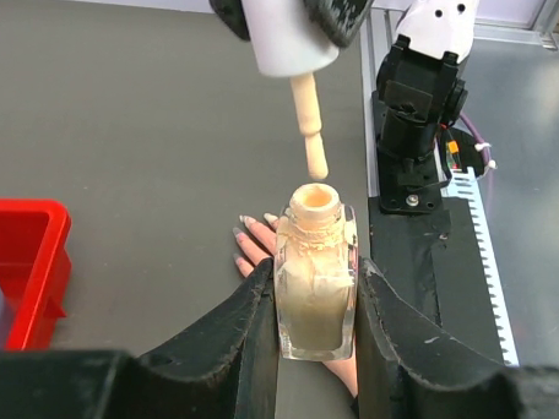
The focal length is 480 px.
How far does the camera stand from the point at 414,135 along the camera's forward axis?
50.9 centimetres

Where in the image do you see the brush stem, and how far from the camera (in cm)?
[310,131], 10.2 cm

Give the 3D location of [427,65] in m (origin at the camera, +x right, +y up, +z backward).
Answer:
(0.137, 0.134, -0.435)

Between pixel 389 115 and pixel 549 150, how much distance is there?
0.23m

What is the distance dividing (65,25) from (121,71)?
0.14m

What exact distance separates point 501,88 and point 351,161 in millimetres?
271

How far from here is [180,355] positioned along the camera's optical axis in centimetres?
7.8

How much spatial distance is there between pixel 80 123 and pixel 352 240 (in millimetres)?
536

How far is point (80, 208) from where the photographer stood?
0.50 m

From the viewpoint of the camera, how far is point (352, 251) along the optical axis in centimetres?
11.8

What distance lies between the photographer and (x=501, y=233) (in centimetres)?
49.9

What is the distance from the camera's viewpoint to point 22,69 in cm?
63.5

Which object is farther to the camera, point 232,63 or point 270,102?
point 232,63

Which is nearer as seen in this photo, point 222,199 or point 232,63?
point 222,199

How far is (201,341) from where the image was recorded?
0.09 m

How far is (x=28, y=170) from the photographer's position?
53.1cm

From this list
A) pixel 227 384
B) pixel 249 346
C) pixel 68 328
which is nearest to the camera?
pixel 227 384

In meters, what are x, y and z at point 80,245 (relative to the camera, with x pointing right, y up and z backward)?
(-0.192, -0.035, -0.477)
